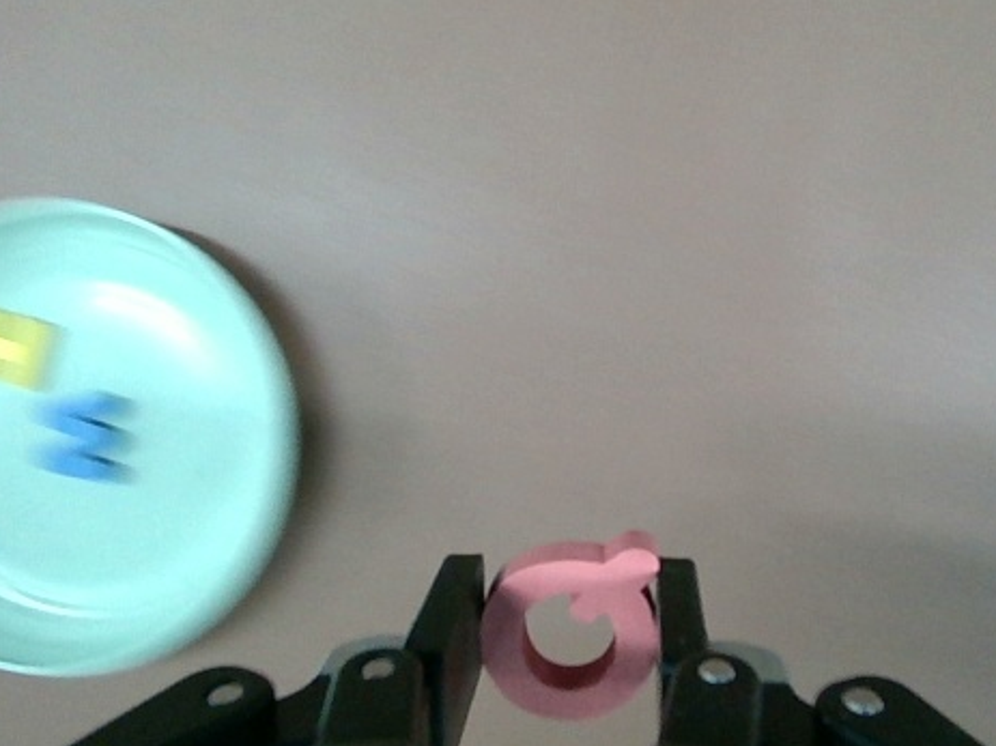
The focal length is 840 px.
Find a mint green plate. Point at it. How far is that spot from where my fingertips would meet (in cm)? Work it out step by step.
Where the fingertips would meet: pixel (567, 629), depth: about 16.4 cm
Mint green plate: pixel (112, 413), depth: about 36.9 cm
Ahead = object depth - fingertip depth = 36.9 - 16.4 = 20.5 cm
Right of the fingertips: about -21.5 cm
Down from the fingertips: about -1.8 cm
Straight-line distance = sqrt(ahead^2 + right^2 + down^2) = sqrt(20.5^2 + (-21.5)^2 + (-1.8)^2) = 29.8 cm
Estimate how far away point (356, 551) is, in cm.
36.9
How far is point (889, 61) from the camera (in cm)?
36.8
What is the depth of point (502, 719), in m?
0.366
